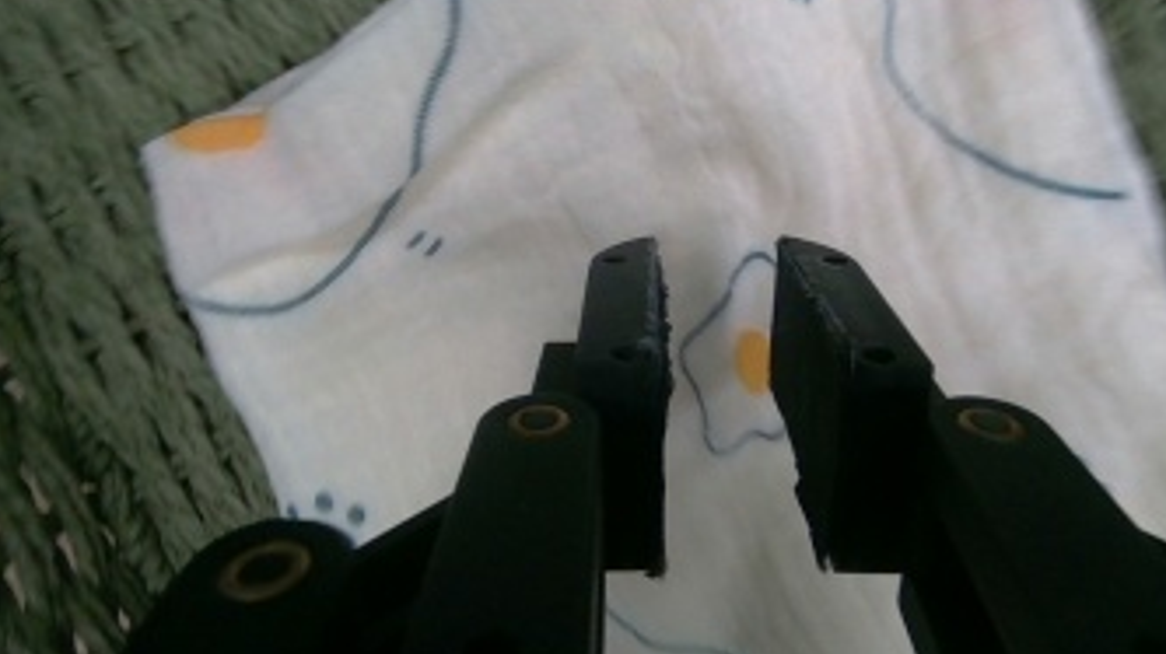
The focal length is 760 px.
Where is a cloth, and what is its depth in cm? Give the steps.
Location: (751, 47)
Endpoints: (261, 444), (1120, 122)
Size in the image = √((1120 − 261)² + (444 − 122)²) = 917 px
Real size ≈ 14.5 cm
Distance = focal length × real size / size in the image = 760 × 14.5 / 917 = 12.0 cm
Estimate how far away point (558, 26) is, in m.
0.11
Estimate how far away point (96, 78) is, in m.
0.14
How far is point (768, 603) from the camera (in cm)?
11.5
